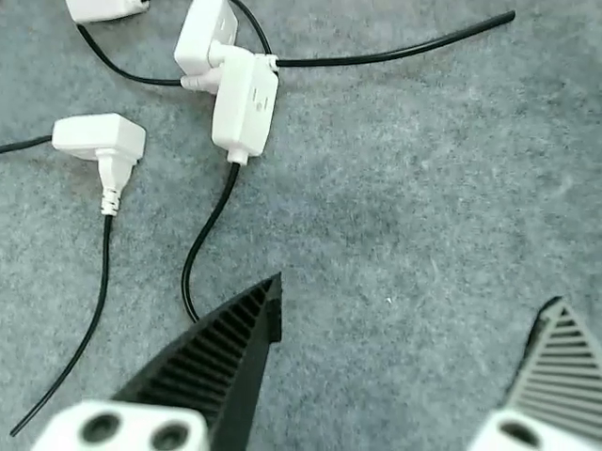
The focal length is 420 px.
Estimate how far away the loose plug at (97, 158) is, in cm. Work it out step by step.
True size ~ 4.9 cm
Edges: (52, 138), (131, 173)
Apparent size = sqrt((131 - 52)**2 + (173 - 138)**2) = 86 px
Distance from the camera = focal length * true size / apparent size = 420 * 4.9 / 86 = 23.9 cm
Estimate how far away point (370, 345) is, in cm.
19.8
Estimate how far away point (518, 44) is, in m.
0.21
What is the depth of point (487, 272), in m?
0.19
